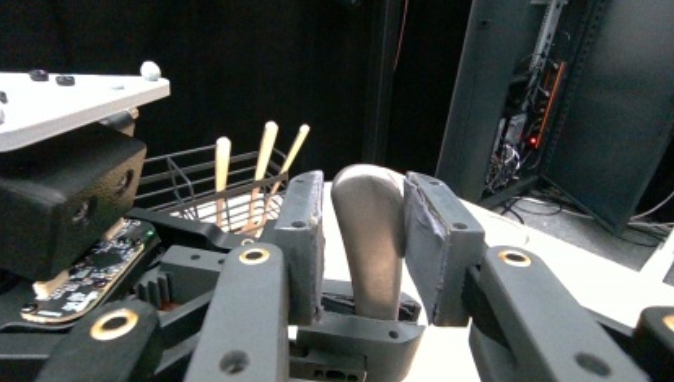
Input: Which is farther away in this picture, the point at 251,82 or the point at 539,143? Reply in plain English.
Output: Probably the point at 539,143.
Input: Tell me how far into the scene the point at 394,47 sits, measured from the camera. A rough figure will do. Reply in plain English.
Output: 1.4 metres from the camera.
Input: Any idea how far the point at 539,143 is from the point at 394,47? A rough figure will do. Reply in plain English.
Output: Just about 1.0 metres.
